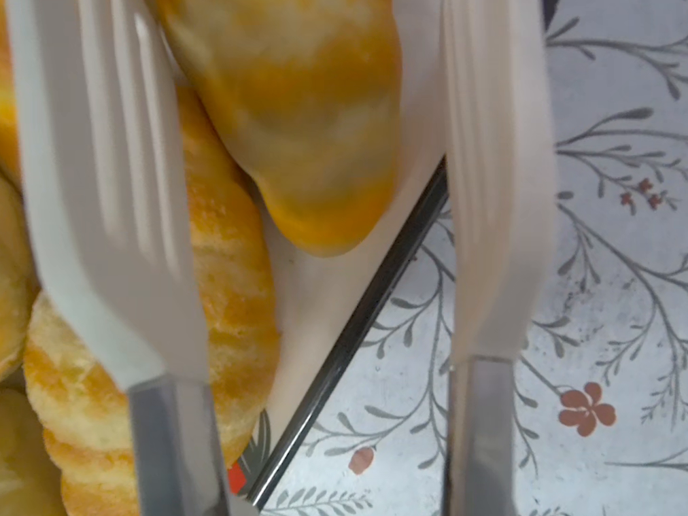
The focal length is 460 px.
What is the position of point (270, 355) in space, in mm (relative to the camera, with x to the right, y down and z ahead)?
(-21, 27, 132)

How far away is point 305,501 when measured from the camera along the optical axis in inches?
6.42

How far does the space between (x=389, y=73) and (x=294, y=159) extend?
31 millimetres

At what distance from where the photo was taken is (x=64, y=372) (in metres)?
0.109

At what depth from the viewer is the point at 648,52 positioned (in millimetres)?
142

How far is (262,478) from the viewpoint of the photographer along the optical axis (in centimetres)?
14.7

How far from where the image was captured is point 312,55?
11.3cm

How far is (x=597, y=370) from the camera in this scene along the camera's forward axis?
152 millimetres

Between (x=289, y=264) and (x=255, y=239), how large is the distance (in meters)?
0.022

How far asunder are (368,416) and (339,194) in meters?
0.078

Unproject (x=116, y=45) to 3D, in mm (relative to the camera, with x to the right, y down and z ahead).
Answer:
(-37, -32, 77)

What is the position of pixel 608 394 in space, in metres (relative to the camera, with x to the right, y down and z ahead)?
(0.091, 0.044, 0.153)

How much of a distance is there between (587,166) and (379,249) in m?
0.069

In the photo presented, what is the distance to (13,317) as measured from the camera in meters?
0.121

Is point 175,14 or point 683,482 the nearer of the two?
point 175,14

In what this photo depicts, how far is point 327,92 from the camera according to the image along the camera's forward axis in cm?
11.5

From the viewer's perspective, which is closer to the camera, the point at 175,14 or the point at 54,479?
the point at 175,14

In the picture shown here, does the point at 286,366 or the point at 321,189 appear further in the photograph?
the point at 286,366

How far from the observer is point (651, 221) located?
0.481ft

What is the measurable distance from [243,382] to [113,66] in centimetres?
7.7

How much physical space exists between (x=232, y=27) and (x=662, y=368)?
6.41 inches
